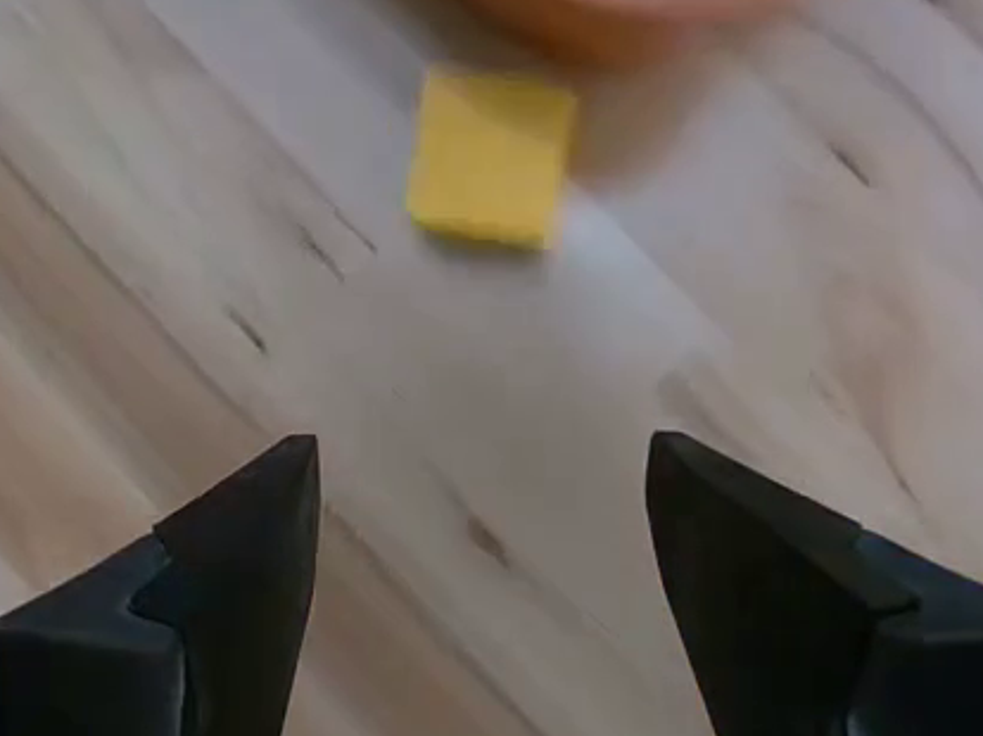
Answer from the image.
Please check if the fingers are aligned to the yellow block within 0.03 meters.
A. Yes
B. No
B
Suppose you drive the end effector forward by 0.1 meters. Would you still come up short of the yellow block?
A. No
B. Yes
A
